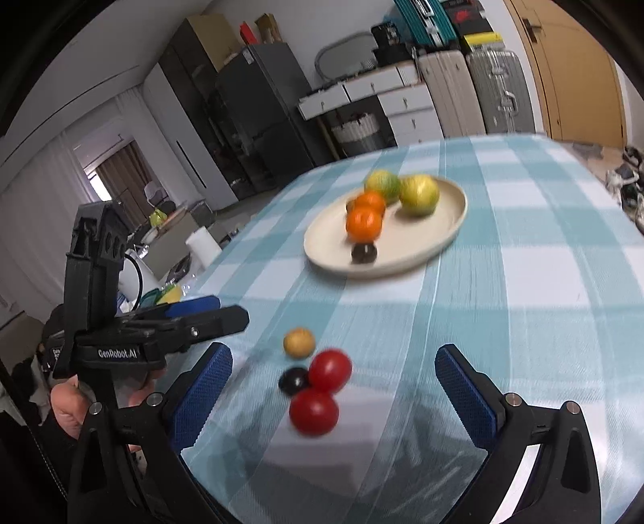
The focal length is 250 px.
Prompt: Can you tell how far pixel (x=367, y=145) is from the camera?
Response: It's about 162.3 cm away.

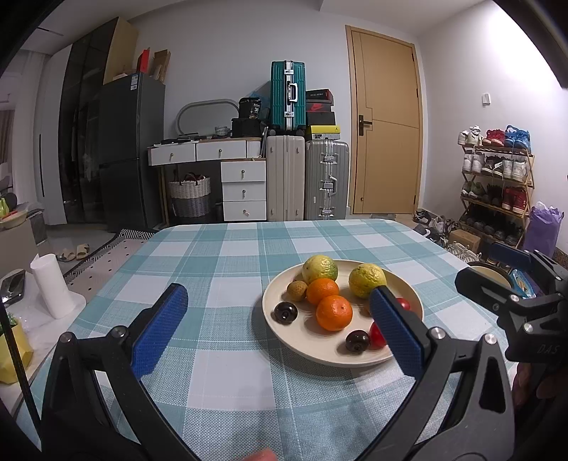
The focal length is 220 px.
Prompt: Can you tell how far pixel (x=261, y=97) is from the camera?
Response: It's about 163.7 cm away.

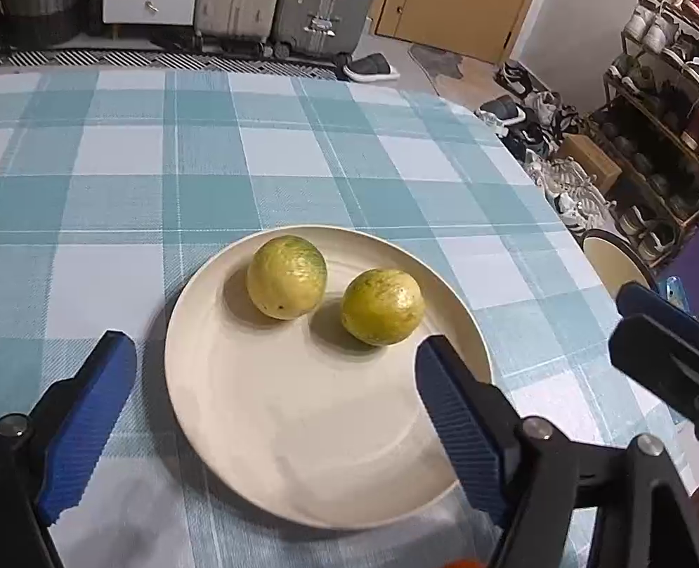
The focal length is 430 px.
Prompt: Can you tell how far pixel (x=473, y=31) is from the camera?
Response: It's about 208.7 cm away.

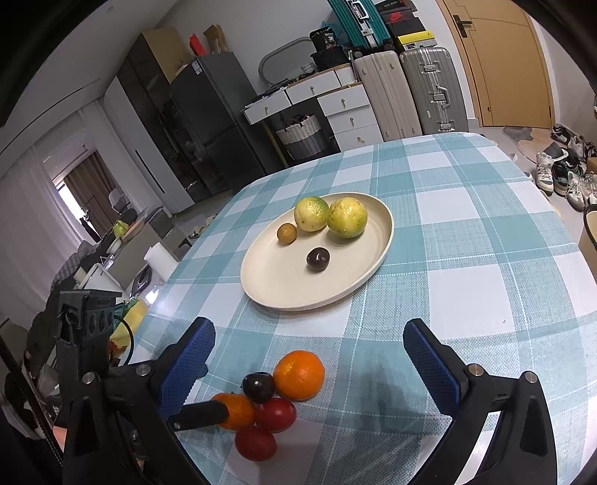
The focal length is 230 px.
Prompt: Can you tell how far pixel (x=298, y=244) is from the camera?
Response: It's about 32.0 cm away.

